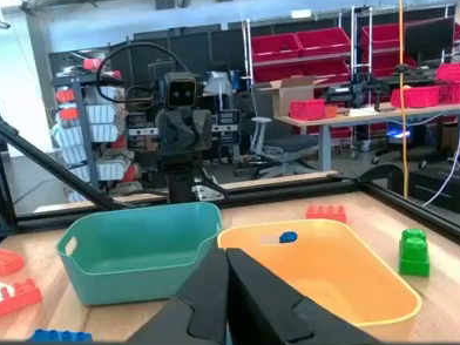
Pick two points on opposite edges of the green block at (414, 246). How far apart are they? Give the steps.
Real span ≈ 5.6 cm
Edge pixels: (414, 229), (414, 275)
Span in pixels = 275 − 229 = 46 px
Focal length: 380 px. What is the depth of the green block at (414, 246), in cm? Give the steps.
Distance = focal length × real span / span in pixels = 380 × 5.6 / 46 = 46.3 cm
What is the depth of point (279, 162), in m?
3.811
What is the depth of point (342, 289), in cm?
40.4
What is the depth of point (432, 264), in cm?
45.9
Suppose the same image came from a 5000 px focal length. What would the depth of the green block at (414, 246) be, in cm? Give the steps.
Distance = focal length × real span / span in pixels = 5000 × 5.6 / 46 = 608.7 cm
